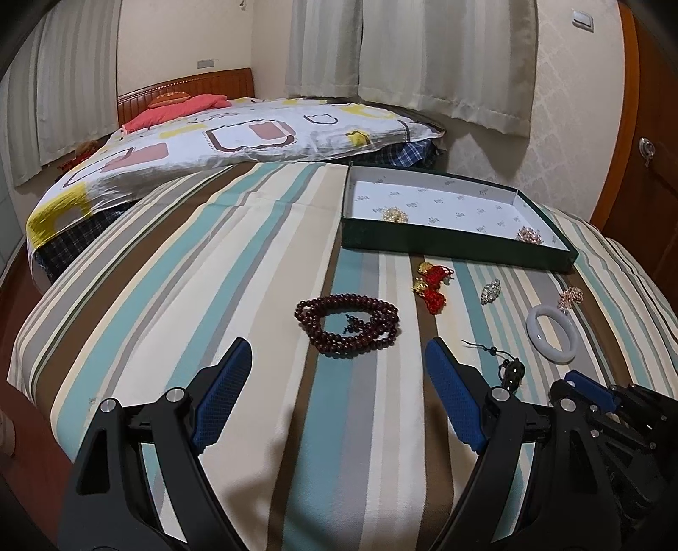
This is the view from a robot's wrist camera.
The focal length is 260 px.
The distance separating the surface at (180, 326) and the surface at (238, 92) is roughly 274.1 cm.
Of the pair the surface at (482, 247) and the surface at (299, 477), the one farther out is the surface at (482, 247).
The surface at (535, 189) has a depth from the camera of 74.9 cm.
The estimated depth of the surface at (397, 314) from the camera is 20.9 cm.
The surface at (180, 326) is at a depth of 18.3 cm.
